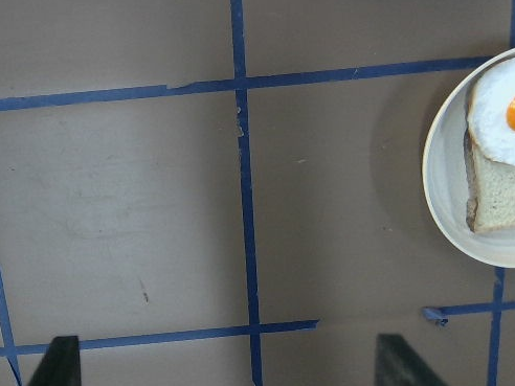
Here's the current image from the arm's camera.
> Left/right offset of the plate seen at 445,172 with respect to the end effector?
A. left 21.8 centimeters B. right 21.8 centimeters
B
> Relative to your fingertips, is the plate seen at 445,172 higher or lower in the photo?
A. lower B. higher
B
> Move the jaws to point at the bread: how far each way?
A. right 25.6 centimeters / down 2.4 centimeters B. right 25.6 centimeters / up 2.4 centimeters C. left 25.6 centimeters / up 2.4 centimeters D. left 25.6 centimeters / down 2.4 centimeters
B
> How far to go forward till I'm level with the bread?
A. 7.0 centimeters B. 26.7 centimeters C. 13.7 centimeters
B
